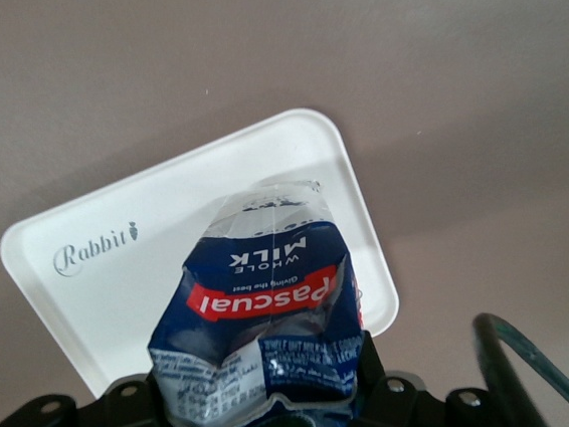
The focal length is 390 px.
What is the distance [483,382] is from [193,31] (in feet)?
1.396

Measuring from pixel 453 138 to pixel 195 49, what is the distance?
0.713 ft

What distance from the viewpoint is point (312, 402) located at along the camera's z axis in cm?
10.6

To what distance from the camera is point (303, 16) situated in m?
0.287

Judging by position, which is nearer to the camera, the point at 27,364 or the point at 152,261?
the point at 152,261

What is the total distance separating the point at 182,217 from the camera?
1.086 ft

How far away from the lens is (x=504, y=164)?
1.049ft

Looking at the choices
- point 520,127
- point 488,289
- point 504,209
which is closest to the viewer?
point 520,127

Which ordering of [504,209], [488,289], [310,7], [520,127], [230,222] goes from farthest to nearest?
1. [488,289]
2. [504,209]
3. [520,127]
4. [310,7]
5. [230,222]

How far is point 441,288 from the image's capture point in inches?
14.09

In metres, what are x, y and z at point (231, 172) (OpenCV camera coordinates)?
(-0.043, -0.034, 0.318)

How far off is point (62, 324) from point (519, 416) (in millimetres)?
381

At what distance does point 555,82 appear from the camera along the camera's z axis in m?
0.298

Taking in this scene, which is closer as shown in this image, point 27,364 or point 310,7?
point 310,7

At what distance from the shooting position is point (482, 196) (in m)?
0.329

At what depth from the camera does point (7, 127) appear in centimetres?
31.5

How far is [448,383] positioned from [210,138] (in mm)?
336

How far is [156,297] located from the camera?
35.4 cm

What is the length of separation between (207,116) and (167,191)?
2.78 inches

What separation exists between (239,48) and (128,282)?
0.728 feet

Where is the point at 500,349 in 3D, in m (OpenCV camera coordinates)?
(0.062, 0.039, 0.109)

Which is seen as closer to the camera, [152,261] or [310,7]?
[310,7]

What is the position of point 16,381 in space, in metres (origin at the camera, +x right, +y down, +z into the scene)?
(-0.261, 0.164, 0.389)
